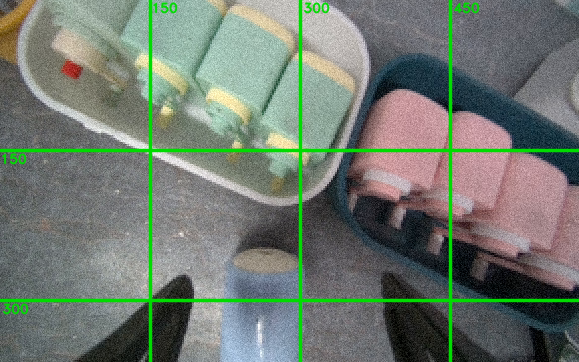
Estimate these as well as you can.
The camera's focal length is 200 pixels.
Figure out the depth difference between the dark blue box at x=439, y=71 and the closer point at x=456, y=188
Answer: Behind the point at x=456, y=188, at a greater camera distance, sits the dark blue box at x=439, y=71, by 1.1 in.
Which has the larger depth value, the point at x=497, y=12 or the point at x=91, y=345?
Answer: In terms of distance to the camera, between the point at x=497, y=12 and the point at x=91, y=345 the larger belongs to the point at x=497, y=12.
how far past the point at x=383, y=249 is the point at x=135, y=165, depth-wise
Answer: The depth of the point at x=135, y=165 minus the depth of the point at x=383, y=249 comes out to 1.9 in.
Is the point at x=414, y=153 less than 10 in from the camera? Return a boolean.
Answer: true
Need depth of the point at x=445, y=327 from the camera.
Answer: The estimated depth of the point at x=445, y=327 from the camera is 2.5 in.
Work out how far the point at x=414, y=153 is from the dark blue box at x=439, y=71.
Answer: A straight line from the point at x=414, y=153 to the dark blue box at x=439, y=71 would be 3.5 in long.
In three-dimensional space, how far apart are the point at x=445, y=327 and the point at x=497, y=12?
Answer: The actual distance between the point at x=445, y=327 and the point at x=497, y=12 is close to 15.9 in.
